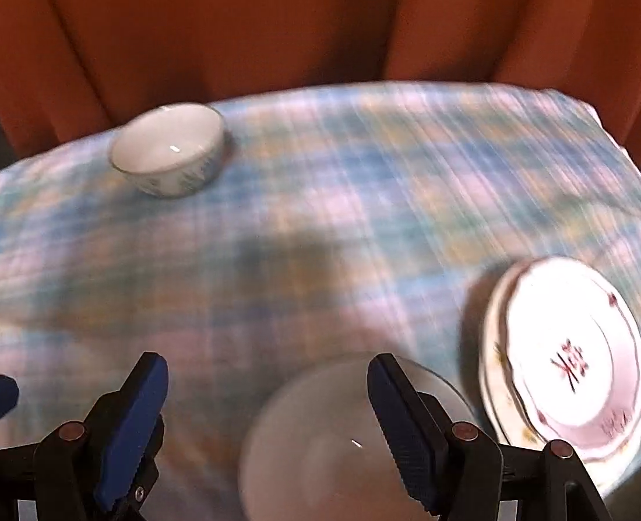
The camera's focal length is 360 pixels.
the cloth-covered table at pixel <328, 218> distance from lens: 13.8 inches
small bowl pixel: <169, 152>
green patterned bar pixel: no green patterned bar visible
